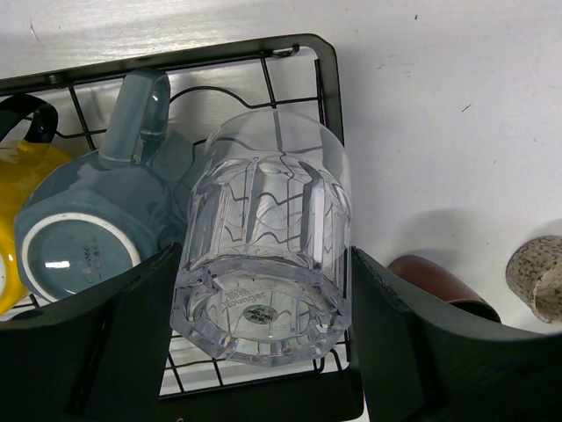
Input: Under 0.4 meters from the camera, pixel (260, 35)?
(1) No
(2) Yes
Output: 2
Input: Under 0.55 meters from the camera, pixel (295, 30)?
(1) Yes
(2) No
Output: 1
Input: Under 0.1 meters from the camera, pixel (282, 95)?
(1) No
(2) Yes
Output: 1
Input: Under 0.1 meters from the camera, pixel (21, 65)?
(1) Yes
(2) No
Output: 2
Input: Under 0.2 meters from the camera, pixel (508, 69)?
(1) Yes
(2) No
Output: 2
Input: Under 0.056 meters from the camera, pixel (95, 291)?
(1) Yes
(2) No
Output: 2
